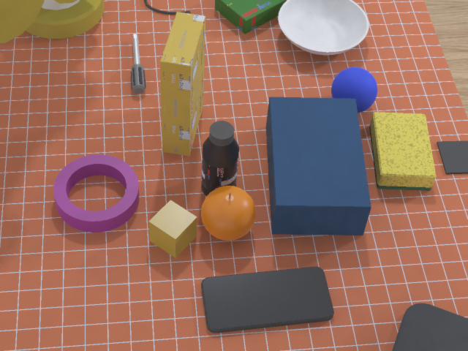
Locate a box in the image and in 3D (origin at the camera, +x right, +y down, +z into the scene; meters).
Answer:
[316, 167], at (0.103, -0.011, 1.070)

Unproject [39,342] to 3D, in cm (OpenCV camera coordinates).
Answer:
(-22.0, 19.0, 97.0)

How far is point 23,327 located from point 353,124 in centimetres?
48.6

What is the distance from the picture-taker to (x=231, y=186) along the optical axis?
105.8 cm

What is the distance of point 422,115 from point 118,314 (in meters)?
0.50

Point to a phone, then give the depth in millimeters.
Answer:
[266, 299], 1010 millimeters

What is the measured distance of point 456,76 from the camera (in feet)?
7.13

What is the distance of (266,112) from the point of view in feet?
3.96

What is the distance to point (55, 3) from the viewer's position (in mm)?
1257

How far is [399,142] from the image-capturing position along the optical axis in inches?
45.02

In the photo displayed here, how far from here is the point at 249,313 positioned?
997mm

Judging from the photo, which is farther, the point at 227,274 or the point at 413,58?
the point at 413,58

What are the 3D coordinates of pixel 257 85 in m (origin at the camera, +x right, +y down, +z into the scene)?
(0.033, -0.130, 1.240)

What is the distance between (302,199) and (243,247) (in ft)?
0.32

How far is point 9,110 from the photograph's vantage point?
1.19 metres

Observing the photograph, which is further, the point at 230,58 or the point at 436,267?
the point at 230,58

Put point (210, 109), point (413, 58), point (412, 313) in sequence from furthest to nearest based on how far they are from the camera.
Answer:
point (413, 58), point (210, 109), point (412, 313)

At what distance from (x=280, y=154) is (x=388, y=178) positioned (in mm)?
149

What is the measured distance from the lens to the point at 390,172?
1.11m
